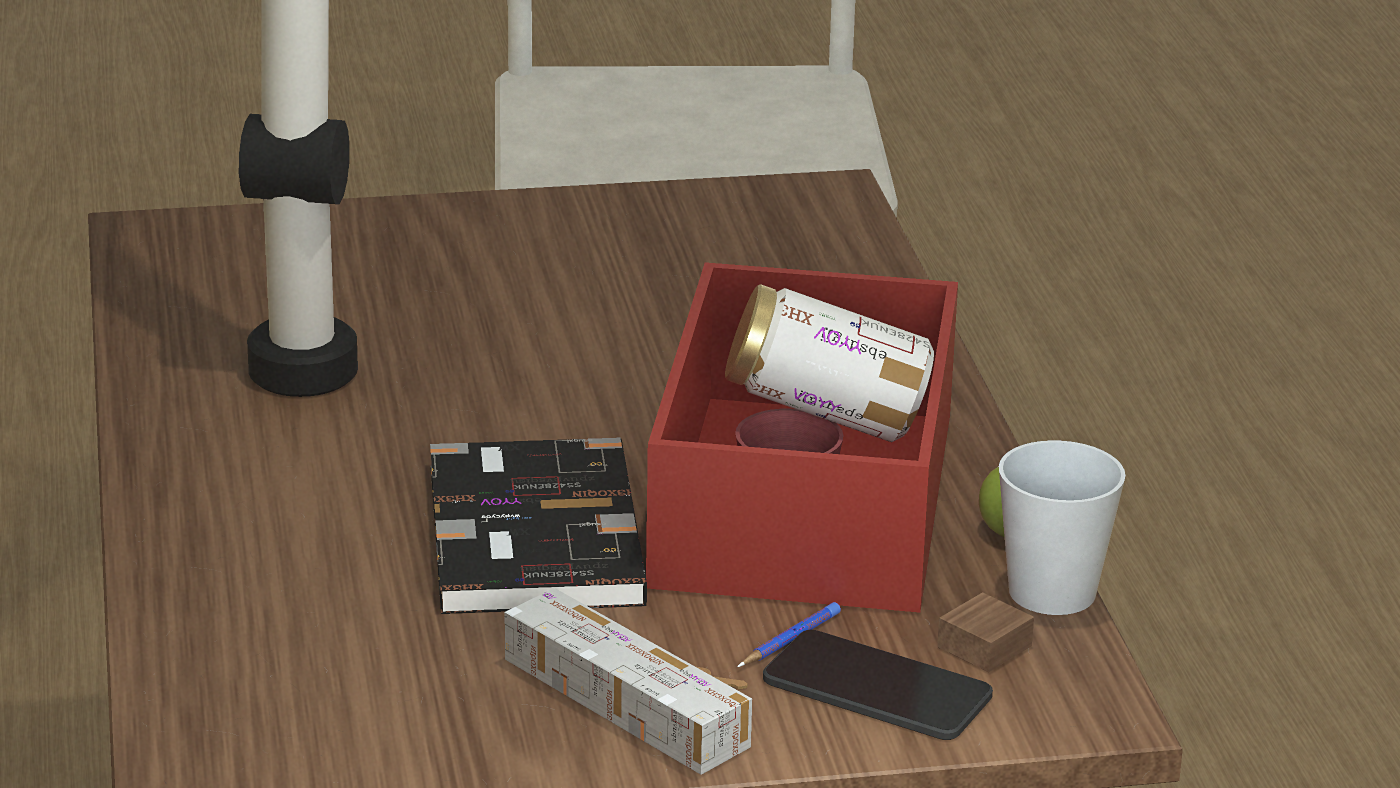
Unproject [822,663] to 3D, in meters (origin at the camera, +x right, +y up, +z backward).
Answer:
(0.085, -0.188, -2.341)

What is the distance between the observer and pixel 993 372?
4.305m

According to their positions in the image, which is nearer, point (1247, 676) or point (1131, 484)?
point (1247, 676)

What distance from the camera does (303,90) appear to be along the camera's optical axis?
259.4 cm

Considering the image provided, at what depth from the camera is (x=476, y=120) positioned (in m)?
4.985

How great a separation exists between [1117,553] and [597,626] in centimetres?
168.6

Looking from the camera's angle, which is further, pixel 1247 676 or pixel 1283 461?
pixel 1283 461

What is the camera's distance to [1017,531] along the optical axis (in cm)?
239.4

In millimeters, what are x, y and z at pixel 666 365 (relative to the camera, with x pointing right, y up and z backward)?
(-27, 23, -2750)

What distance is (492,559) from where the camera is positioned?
2.434 m

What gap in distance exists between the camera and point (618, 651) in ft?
7.513

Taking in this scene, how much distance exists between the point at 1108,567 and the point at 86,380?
1315mm

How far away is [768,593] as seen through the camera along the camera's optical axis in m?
2.429

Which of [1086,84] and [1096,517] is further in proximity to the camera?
[1086,84]

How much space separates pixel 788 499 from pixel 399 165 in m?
2.529

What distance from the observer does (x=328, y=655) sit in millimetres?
2353

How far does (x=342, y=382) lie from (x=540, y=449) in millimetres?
209
